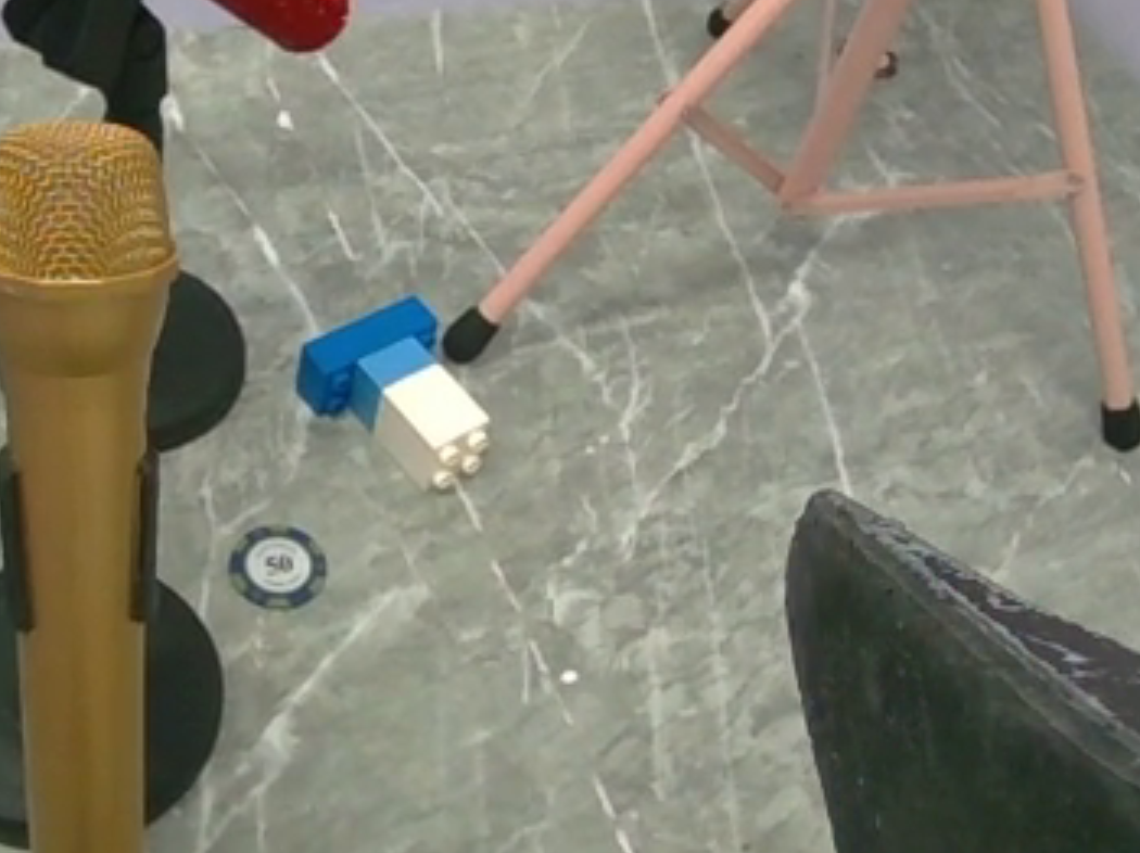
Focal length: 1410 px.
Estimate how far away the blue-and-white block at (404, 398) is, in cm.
62.4
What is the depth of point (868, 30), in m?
0.663
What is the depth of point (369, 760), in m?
0.533
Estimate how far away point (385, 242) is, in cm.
72.7
